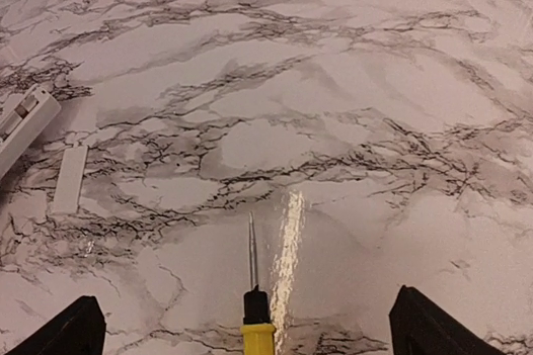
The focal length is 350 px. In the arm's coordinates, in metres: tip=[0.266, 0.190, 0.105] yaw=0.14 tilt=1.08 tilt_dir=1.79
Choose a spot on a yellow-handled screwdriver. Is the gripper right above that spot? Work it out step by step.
Yellow-handled screwdriver: pixel (256, 331)
Where the gripper would land: (270, 332)
Error right in the picture ≈ -0.007 m
Error up in the picture ≈ 0.001 m
Picture right, in the arm's axes = (cos(yaw), sin(yaw)) = (cos(0.14), sin(0.14)) = (0.990, 0.140)
Picture up, in the arm's axes = (-sin(yaw), cos(yaw)) = (-0.140, 0.990)
Move = error right × picture right + error up × picture up = -0.007 × (0.990, 0.140) + 0.001 × (-0.140, 0.990) = (-0.007, 0.000) m
Target = tip + move = (0.266, 0.190) + (-0.007, 0.000) = (0.259, 0.190) m
Distance to move = √((-0.007)² + 0.000²) = 0.007 m
Lined up (within 0.02 m)? 0.007 < 0.02, so yes
